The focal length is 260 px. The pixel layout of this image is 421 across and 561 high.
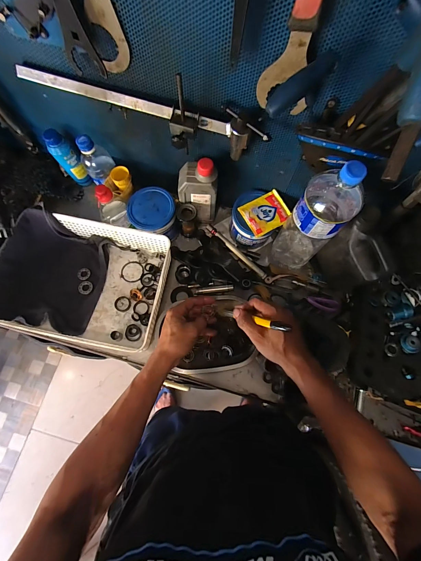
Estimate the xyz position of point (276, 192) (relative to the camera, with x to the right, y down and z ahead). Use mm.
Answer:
(144, -191, 576)

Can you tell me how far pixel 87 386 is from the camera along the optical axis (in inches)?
51.67

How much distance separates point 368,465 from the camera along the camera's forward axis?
34.4 cm

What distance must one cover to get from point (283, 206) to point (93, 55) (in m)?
0.409

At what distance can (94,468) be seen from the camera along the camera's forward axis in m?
0.340

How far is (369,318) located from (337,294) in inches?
3.68

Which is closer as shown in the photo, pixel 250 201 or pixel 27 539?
pixel 27 539

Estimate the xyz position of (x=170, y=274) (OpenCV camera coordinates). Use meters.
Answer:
(-0.093, -0.014, 0.617)

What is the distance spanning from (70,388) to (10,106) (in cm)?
121.2

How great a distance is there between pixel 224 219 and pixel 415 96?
520mm

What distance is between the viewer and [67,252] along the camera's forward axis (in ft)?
2.010

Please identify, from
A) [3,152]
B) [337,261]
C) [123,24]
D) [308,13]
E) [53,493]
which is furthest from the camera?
[3,152]

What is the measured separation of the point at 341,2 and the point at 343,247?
13.16 inches

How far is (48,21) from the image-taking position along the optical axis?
356 mm

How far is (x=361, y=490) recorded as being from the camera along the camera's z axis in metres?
0.349

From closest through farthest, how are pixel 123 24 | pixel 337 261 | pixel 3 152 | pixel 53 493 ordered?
1. pixel 53 493
2. pixel 123 24
3. pixel 337 261
4. pixel 3 152

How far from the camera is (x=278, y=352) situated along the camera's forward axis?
0.419 m

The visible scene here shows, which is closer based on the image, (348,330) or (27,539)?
(27,539)

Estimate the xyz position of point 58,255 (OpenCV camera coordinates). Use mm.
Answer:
(-347, -58, 605)

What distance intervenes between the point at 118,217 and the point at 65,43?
28.5cm

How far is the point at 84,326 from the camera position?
22.24 inches

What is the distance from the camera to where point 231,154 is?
19.32 inches

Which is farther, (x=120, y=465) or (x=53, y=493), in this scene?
(x=120, y=465)
